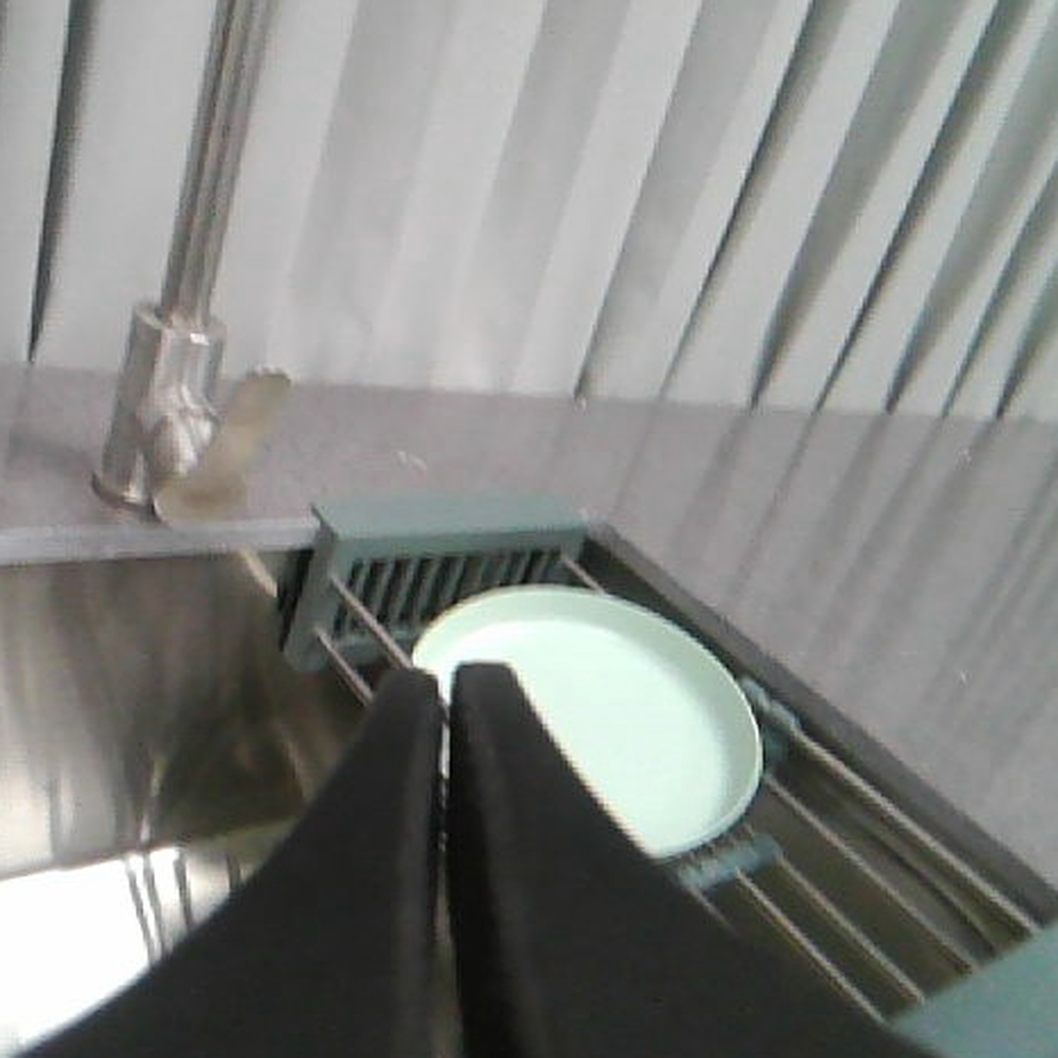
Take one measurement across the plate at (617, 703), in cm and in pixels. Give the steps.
Actual span: about 18.0 cm
Opposite edges: (479, 595), (747, 805)
Span in pixels = sqrt((747 - 479)^2 + (805 - 595)^2) = 340 px
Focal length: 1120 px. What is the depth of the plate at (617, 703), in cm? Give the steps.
Depth = focal length * actual span / span in pixels = 1120 * 18.0 / 340 = 59.3 cm
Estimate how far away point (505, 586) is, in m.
0.690
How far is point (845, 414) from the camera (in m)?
1.138
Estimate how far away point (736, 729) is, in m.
0.591
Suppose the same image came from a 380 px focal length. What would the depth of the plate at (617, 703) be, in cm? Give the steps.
Depth = focal length * actual span / span in pixels = 380 * 18.0 / 340 = 20.1 cm
